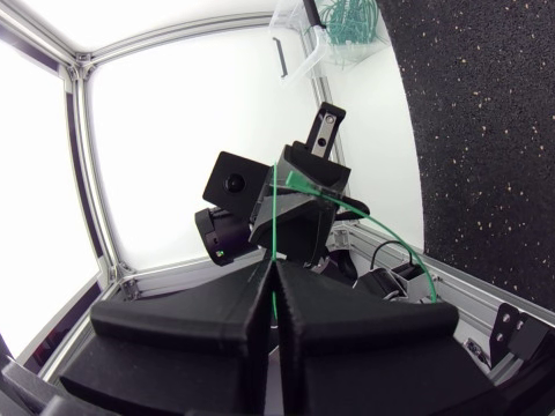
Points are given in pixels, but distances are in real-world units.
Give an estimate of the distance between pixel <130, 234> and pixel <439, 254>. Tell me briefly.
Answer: The straight-line distance between pixel <130, 234> and pixel <439, 254> is 81.8 centimetres.
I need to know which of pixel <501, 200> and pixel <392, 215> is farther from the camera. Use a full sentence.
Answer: Out of pixel <501, 200> and pixel <392, 215>, the one further from the camera is pixel <392, 215>.
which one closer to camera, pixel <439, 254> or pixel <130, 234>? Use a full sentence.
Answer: Between pixel <439, 254> and pixel <130, 234>, the one closer to the camera is pixel <439, 254>.
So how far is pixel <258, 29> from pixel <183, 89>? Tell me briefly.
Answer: The straight-line distance between pixel <258, 29> and pixel <183, 89> is 31.1 centimetres.
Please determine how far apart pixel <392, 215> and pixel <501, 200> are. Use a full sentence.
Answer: In the real scene, pixel <392, 215> and pixel <501, 200> are separated by 33.0 centimetres, point to point.
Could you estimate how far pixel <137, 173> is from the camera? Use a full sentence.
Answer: In this image, the depth of pixel <137, 173> is roughly 69.9 centimetres.
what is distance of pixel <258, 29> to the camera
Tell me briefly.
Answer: In camera coordinates, pixel <258, 29> has a depth of 69.8 centimetres.
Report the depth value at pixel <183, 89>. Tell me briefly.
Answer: Pixel <183, 89> appears at a camera distance of 68.7 centimetres.
